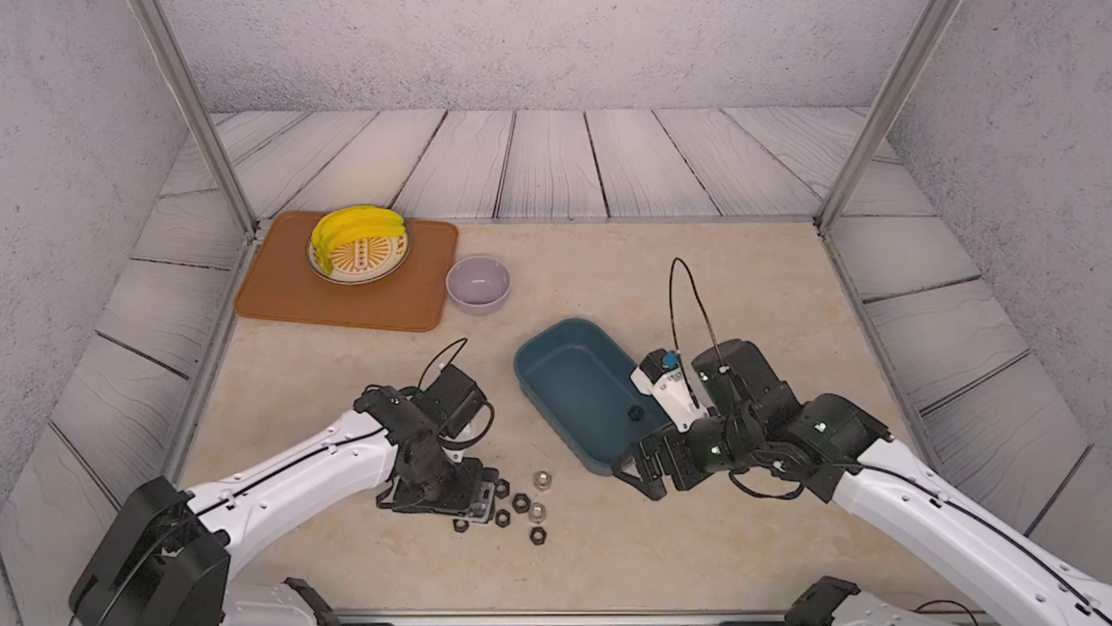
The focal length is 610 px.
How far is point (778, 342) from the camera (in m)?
1.047
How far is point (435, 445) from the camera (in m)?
0.631
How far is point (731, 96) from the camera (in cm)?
105.5
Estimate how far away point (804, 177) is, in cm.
120.5
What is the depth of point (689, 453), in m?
0.662
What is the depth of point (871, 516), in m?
0.503
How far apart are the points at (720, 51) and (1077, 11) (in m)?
0.426
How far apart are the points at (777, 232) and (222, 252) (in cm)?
111.8
